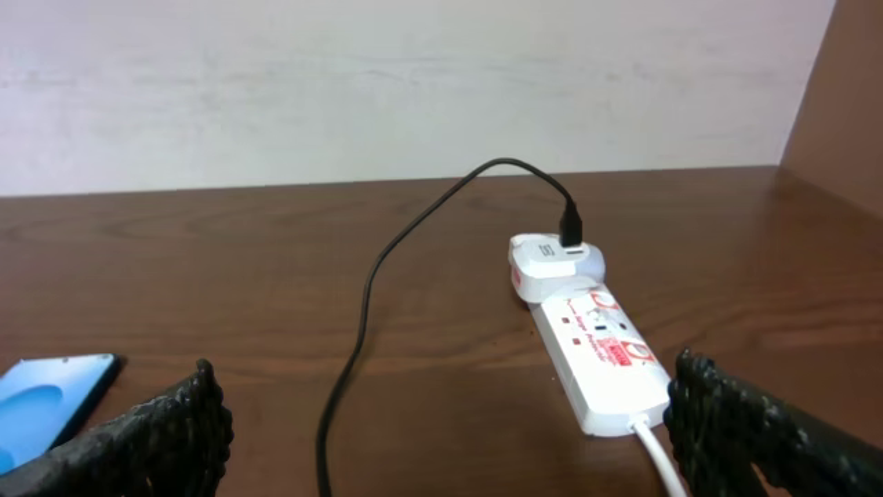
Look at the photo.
What's the approach-axis offset to the phone at pixel (x=53, y=388) from the fingertips? approx. 16.1 centimeters
Should the end effector go left or right so it's aligned with the phone at pixel (x=53, y=388)? left
